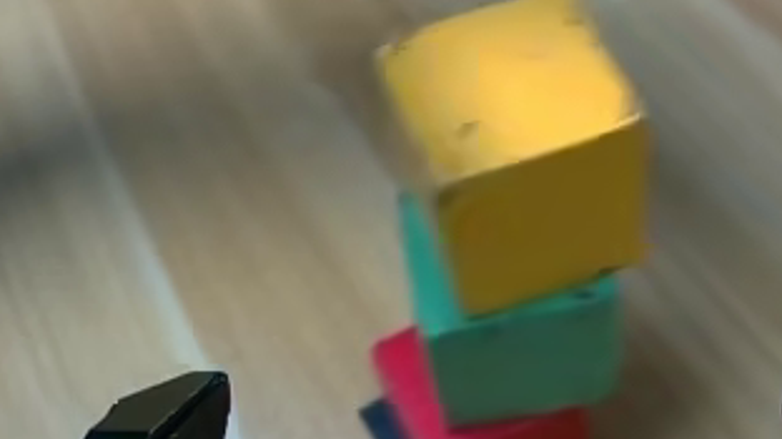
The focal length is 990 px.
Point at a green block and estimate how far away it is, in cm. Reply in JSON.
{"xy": [535, 357], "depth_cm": 21.0}
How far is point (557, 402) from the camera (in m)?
0.226
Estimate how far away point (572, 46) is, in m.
0.177
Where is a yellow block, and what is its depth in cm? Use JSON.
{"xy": [520, 111], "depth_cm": 17.0}
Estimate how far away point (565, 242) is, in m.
0.183
